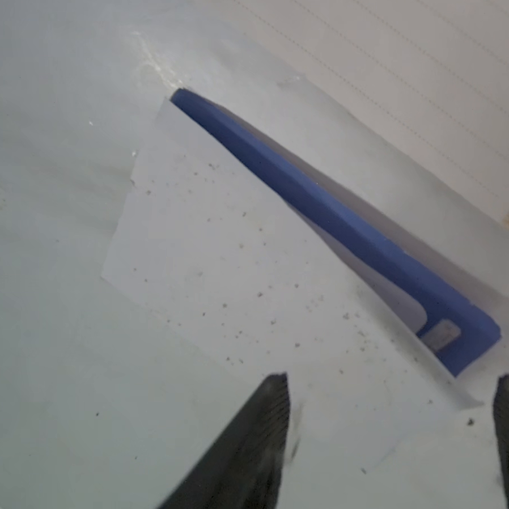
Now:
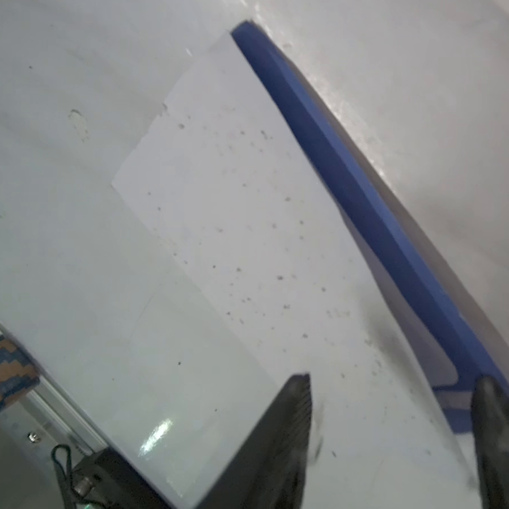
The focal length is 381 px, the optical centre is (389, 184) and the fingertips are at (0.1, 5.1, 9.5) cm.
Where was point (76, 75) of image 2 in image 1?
out of view
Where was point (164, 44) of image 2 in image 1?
[72, 119]
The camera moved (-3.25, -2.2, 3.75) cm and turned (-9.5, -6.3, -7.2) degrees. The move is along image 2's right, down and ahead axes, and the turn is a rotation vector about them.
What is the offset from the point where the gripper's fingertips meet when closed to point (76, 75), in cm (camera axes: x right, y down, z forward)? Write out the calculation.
In image 1: out of view, so can't triangulate
Depth ≈ 12.1 cm
Right of the camera ≈ -10.0 cm
Down from the camera ≈ -3.2 cm
Offset = (right, down, depth) - fingertips = (-10.0, -3.2, 12.1) - (0.1, 5.1, 9.5) = (-10.1, -8.3, 2.6) cm
If I closed now, would that point be between the fingertips? no
